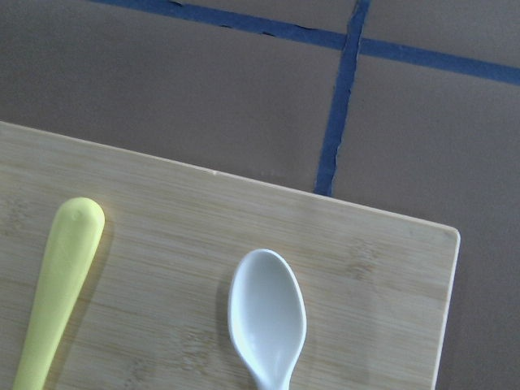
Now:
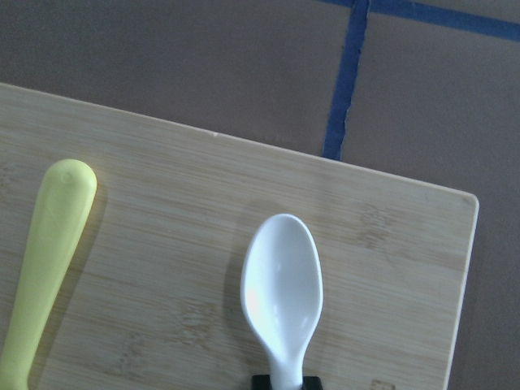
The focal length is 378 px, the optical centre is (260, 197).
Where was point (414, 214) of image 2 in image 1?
[399, 247]
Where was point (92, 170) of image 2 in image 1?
[100, 207]
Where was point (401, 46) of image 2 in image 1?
[388, 86]
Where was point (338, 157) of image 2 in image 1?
[329, 191]
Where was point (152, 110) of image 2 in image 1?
[155, 147]
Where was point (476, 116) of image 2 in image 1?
[459, 152]
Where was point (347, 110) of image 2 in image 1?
[337, 146]
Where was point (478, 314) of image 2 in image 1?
[462, 341]
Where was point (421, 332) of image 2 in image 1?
[406, 359]
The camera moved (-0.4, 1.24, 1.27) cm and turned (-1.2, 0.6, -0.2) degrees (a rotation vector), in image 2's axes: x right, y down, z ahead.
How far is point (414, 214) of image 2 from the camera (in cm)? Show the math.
In image 1: (399, 247)
Lens distortion: small
Corrected for the turn = (399, 247) rotated by (1.2, -0.6, 0.2) degrees = (394, 239)
Shift in y = 239 - 214 = 25 px
Pixels from centre = 239 - 197 = 42 px
Depth = (focal length * move down - pixels from centre * move ahead) / shift = (378 * 1.24 - 42 * 1.27) / 25 = (468.72 - 53.34) / 25 = 415.38 / 25 = 16.6 cm
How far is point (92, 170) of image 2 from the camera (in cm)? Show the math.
In image 1: (100, 207)
Lens distortion: small
Corrected for the turn = (100, 207) rotated by (1.2, -0.6, 0.2) degrees = (95, 199)
Shift in y = 199 - 170 = 29 px
Pixels from centre = 199 - 197 = 2 px
Depth = (focal length * move down - pixels from centre * move ahead) / shift = (378 * 1.24 - 2 * 1.27) / 29 = (468.72 - 2.54) / 29 = 466.18 / 29 = 16.1 cm
